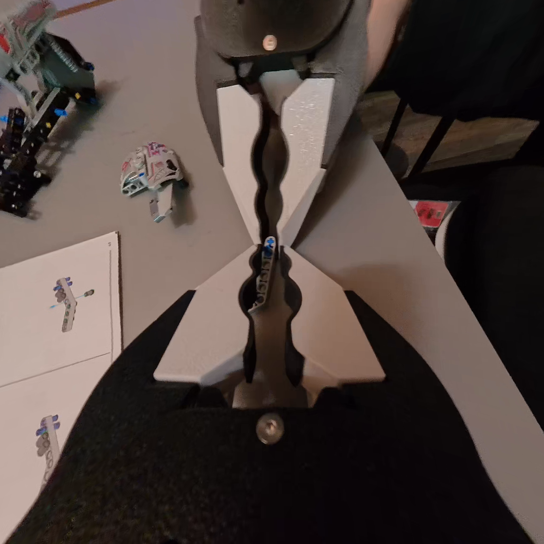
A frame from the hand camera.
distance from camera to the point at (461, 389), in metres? 0.13 metres.
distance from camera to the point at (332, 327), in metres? 0.08 metres.
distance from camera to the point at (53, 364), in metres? 0.16 metres.
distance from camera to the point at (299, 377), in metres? 0.08 metres.
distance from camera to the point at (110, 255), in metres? 0.19 metres.
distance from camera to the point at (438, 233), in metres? 0.23 metres.
